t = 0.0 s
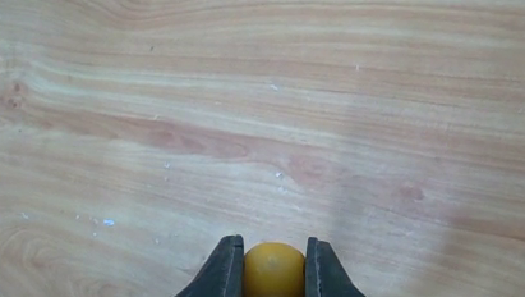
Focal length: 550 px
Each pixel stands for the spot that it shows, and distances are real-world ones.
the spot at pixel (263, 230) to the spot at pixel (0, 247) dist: 21 cm
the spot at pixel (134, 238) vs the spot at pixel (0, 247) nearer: the spot at pixel (134, 238)
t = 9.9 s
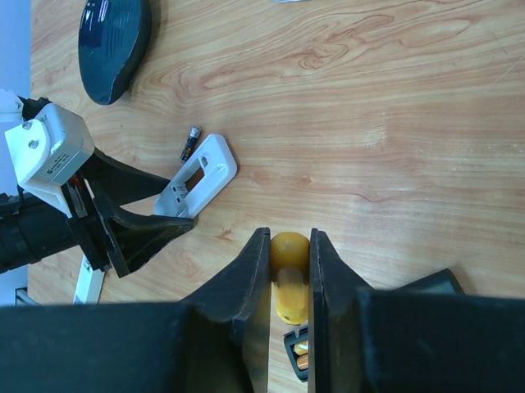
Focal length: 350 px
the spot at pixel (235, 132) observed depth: 34 cm
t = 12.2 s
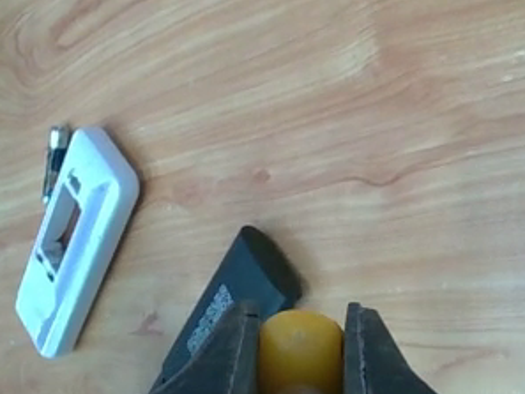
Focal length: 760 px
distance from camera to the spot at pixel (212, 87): 33 cm
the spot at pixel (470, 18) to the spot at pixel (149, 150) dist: 18 cm
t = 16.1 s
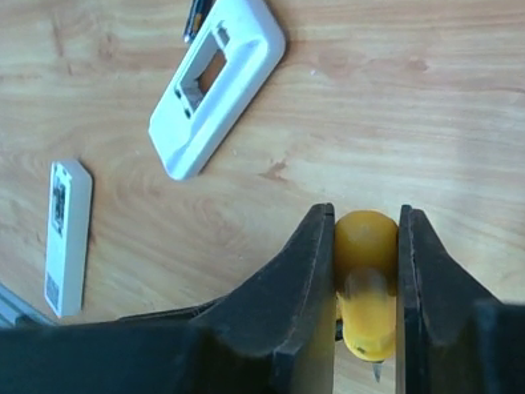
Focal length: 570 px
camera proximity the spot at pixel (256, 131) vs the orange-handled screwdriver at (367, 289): the orange-handled screwdriver at (367, 289)
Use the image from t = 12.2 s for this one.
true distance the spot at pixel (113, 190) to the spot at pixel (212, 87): 7 cm
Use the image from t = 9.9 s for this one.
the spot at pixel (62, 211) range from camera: 28 cm
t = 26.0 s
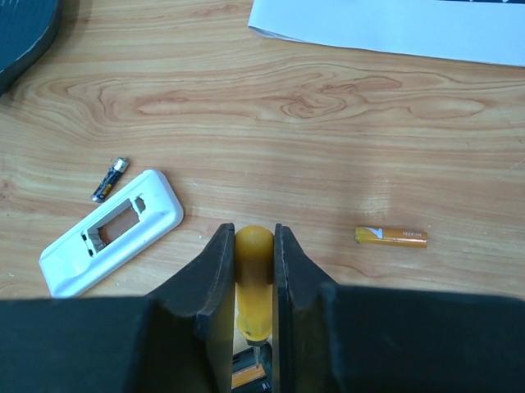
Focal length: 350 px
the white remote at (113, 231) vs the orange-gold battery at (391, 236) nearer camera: the orange-gold battery
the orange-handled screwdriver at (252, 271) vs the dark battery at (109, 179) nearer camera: the orange-handled screwdriver
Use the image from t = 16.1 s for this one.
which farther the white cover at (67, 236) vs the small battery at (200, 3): the white cover
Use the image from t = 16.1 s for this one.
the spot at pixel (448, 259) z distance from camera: 10 cm
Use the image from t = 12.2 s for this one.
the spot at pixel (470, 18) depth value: 24 cm
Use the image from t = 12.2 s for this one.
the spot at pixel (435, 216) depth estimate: 25 cm
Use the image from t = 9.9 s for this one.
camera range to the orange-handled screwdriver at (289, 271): 12 cm
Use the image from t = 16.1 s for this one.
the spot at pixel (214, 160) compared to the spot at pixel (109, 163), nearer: the spot at pixel (214, 160)
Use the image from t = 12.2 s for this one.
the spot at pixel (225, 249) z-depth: 33 cm
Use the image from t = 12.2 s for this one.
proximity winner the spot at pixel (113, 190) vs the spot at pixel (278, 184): the spot at pixel (278, 184)
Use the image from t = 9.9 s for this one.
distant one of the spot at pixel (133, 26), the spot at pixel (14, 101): the spot at pixel (133, 26)
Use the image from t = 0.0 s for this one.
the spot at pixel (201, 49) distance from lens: 29 cm
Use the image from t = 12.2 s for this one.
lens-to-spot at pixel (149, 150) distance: 36 cm
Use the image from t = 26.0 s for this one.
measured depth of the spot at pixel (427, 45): 23 cm
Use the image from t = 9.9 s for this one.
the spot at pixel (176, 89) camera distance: 41 cm
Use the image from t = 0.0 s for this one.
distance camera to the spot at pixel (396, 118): 22 cm
